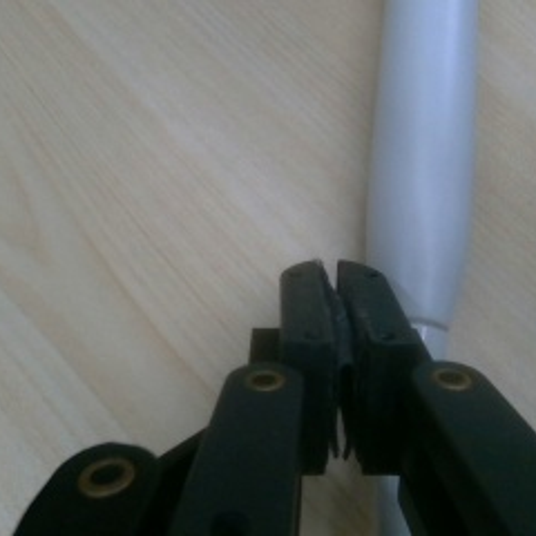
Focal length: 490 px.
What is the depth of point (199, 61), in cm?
14.6
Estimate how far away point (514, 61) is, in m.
0.148
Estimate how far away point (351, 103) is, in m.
0.142
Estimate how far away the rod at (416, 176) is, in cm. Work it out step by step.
Actual size ≈ 2.4 cm
Edges: (372, 174), (470, 180)
Size in the image = √((470 - 372)² + (180 - 174)²) = 98 px
Distance = focal length × actual size / size in the image = 490 × 2.4 / 98 = 12.0 cm
